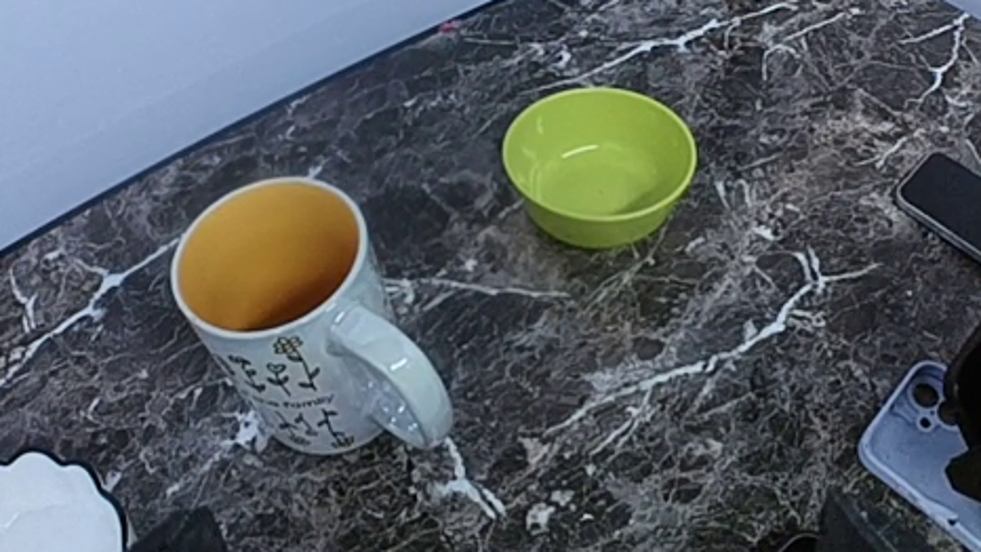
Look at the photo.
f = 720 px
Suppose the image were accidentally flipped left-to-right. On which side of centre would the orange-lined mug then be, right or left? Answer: Right
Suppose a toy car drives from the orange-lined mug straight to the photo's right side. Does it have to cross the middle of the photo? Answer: Yes
